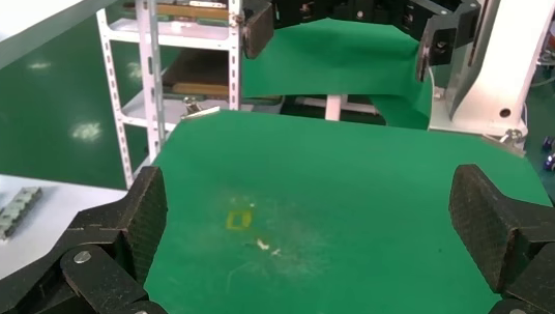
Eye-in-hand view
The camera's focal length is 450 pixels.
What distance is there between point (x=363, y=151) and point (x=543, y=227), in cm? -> 62.2 centimetres.
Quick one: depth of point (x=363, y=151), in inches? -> 29.0 inches.
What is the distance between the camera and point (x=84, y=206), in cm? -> 75.3 centimetres.
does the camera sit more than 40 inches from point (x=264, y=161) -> No.
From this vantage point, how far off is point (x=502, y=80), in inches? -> 69.4 inches.
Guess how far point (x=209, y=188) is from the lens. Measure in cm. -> 63.8 centimetres.
